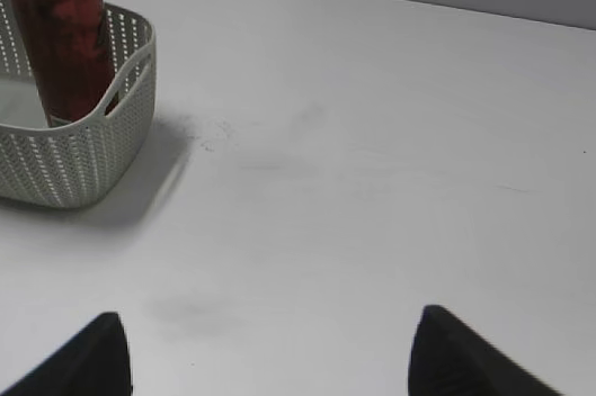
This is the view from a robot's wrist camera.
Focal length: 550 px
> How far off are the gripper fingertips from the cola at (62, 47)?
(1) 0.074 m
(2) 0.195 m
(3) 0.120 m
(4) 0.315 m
(4) 0.315 m
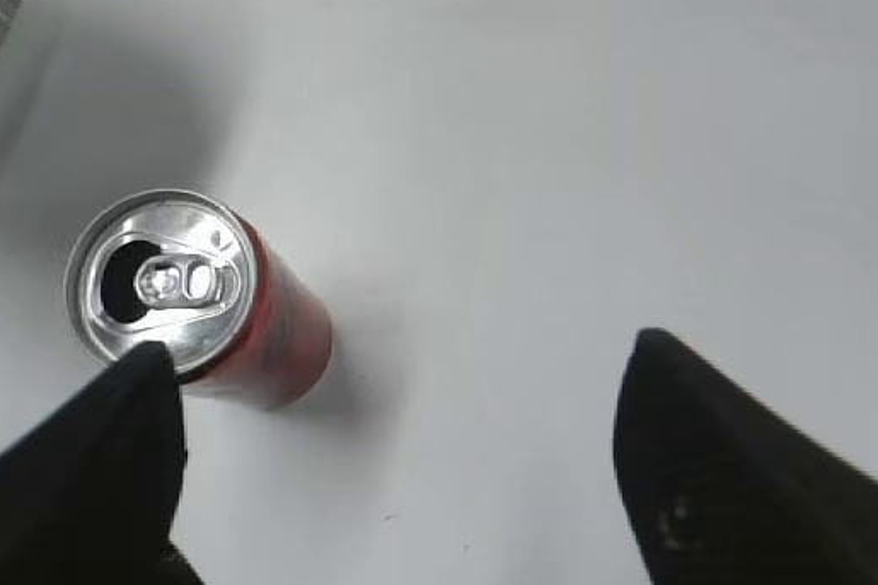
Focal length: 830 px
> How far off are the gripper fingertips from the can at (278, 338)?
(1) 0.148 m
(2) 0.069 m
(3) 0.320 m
(1) 0.148 m
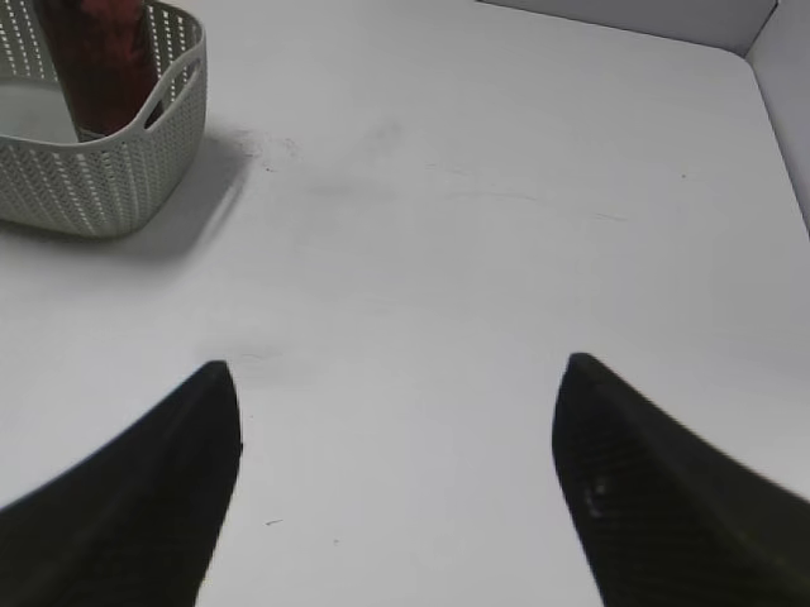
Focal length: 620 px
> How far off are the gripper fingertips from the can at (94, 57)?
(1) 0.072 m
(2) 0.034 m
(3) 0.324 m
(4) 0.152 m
(3) 0.324 m
